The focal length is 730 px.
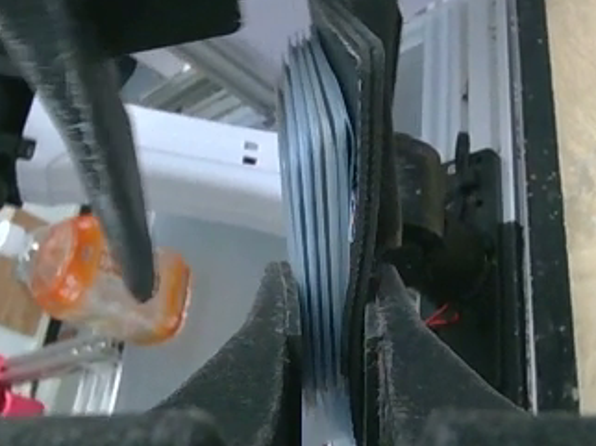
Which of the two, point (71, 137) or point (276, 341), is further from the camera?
point (71, 137)

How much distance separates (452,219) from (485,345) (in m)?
0.094

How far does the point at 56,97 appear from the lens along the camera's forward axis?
0.519 ft

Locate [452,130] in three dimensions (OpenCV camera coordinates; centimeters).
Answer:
(13.6, -8.1, 63.1)

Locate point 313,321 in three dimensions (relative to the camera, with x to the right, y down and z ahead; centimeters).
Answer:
(0.3, 1.7, 12.8)

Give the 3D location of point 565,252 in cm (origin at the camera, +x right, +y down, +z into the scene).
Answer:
(19.0, 2.1, 50.7)

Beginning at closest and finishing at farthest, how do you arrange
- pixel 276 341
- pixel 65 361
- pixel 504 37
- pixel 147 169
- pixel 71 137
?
pixel 276 341 → pixel 71 137 → pixel 147 169 → pixel 504 37 → pixel 65 361

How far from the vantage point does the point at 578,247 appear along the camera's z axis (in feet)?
1.641

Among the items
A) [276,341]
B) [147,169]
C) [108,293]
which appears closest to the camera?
[276,341]

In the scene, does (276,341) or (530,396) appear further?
(530,396)

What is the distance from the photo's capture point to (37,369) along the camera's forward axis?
3.106ft

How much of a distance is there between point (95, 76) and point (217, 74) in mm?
657

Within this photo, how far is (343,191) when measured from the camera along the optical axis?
0.127 m

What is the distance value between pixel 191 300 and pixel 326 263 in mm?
689

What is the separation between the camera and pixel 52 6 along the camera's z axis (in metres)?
0.149

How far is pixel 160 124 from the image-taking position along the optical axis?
1.450 feet

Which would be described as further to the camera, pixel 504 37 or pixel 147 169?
pixel 504 37

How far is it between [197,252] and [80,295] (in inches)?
6.33

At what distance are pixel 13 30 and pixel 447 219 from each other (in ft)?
1.333

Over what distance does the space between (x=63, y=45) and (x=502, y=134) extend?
48.9 cm

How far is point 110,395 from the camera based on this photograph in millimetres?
840

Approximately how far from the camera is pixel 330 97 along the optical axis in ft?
0.446

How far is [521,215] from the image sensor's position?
0.549 m
